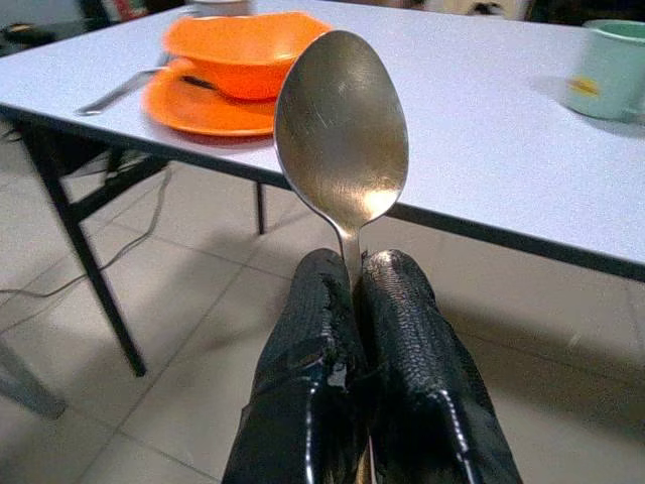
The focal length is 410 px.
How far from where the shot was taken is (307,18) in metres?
0.461

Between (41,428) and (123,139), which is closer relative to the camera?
(123,139)

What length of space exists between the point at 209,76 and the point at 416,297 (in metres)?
0.376

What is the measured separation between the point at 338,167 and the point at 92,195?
2.421 feet

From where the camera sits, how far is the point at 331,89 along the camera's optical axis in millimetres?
117

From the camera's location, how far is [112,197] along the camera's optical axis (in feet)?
2.474

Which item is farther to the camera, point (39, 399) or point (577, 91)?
point (39, 399)

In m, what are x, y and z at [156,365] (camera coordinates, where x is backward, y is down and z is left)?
(-0.958, 0.300, 0.389)

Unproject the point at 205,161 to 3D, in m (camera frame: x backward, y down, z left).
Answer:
(-0.353, -0.065, 0.102)

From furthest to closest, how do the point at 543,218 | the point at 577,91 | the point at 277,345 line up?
the point at 577,91, the point at 543,218, the point at 277,345

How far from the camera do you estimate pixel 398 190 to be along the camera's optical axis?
0.121 metres

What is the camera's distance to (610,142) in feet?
1.271

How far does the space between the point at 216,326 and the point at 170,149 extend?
0.754 meters

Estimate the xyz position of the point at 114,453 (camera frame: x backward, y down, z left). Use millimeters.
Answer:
(-830, 439, 424)

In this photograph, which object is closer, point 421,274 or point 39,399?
point 421,274

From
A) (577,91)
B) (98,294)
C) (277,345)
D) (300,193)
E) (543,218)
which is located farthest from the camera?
(98,294)

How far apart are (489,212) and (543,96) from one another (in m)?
0.275

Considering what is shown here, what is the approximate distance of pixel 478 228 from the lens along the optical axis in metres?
0.286

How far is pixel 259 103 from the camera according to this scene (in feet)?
1.393

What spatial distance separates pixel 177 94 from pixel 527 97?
396mm

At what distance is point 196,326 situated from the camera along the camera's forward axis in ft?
3.406

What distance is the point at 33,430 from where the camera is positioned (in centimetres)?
86.1

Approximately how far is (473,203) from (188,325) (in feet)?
2.955
